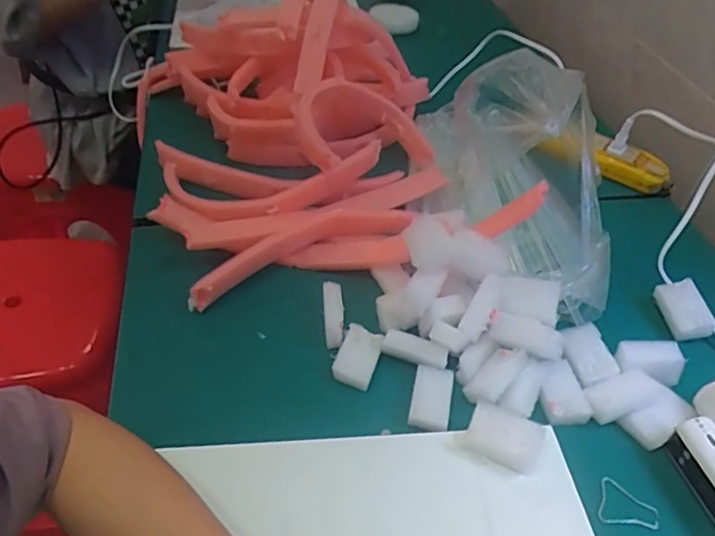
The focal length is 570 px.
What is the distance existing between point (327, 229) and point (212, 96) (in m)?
0.231

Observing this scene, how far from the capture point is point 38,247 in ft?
2.924

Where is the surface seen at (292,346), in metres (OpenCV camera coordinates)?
(-0.053, 0.064, 0.463)

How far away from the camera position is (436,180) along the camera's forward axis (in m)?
0.598

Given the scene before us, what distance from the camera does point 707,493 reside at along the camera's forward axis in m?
0.386

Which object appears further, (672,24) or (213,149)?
(672,24)

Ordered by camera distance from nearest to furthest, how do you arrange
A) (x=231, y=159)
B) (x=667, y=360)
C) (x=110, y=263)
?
(x=667, y=360), (x=231, y=159), (x=110, y=263)

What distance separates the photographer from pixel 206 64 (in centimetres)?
68.7

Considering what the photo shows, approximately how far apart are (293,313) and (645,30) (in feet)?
2.465

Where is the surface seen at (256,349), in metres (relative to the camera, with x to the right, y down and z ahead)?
(-0.082, 0.066, 0.463)

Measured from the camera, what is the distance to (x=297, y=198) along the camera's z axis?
55.5cm

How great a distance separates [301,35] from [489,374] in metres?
0.410

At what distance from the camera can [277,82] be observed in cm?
67.8

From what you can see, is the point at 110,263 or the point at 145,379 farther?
the point at 110,263

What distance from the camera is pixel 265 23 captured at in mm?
623

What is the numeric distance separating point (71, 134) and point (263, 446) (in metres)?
0.798

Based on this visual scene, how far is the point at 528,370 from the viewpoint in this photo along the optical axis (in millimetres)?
435

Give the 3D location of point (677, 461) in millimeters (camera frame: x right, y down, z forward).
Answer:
(231, 140, 412)

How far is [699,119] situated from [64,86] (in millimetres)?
947

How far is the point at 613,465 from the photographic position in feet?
1.361

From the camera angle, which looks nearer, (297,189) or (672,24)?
(297,189)

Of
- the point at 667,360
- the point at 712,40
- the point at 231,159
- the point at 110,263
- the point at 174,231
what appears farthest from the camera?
the point at 110,263

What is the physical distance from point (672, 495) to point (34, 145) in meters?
0.993
